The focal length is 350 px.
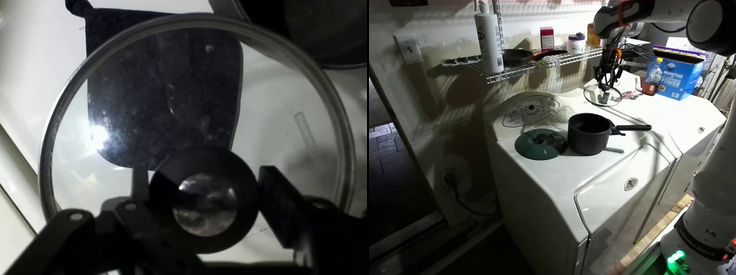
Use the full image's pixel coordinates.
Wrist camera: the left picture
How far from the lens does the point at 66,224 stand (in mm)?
108

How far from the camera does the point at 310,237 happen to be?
0.337ft

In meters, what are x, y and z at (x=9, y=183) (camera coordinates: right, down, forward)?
(-0.200, 0.053, 0.380)

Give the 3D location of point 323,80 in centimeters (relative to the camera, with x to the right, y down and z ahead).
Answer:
(7.8, -3.2, 20.8)

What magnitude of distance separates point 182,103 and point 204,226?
0.075 metres

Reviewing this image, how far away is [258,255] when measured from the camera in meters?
0.438

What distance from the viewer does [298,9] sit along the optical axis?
358mm

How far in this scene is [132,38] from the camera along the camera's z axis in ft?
0.636

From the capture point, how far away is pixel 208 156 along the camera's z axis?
158mm

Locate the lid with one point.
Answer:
(286, 119)

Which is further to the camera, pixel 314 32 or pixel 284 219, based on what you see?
pixel 314 32

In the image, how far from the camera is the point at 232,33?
0.659ft

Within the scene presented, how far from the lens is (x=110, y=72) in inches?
7.68

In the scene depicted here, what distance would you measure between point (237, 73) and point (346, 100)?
23.4 cm

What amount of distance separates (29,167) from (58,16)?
169 mm

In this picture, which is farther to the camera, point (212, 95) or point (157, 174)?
point (212, 95)

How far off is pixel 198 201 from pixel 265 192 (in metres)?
0.032

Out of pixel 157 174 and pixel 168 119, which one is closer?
pixel 157 174
